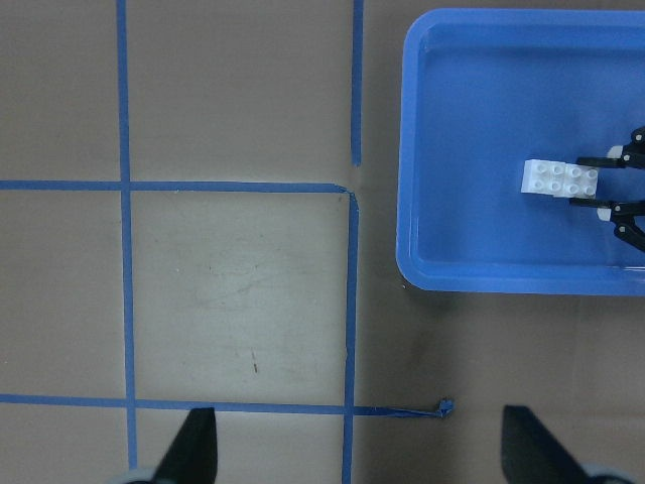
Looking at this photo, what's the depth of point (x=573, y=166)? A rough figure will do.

0.45m or so.

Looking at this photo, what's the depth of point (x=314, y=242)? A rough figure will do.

0.49m or so.

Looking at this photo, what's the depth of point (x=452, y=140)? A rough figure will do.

0.47m or so.

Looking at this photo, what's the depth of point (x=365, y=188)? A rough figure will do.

0.48m or so.

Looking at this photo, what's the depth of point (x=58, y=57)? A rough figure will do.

0.48m or so.

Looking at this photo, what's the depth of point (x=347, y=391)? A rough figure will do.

0.51m or so.

